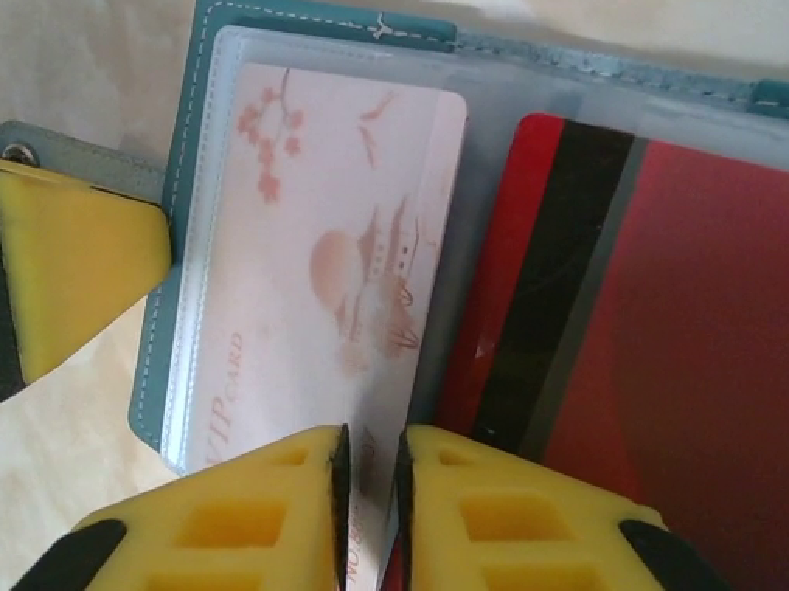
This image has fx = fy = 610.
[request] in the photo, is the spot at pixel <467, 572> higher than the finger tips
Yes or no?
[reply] No
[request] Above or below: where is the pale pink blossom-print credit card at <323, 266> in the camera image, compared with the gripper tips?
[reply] Above
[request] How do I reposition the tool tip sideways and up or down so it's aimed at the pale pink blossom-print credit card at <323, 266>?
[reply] 0.8 cm left / 2.3 cm up
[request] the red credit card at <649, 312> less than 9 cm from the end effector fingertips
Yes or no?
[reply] Yes
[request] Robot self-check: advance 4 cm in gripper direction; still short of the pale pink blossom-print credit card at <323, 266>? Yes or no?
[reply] No
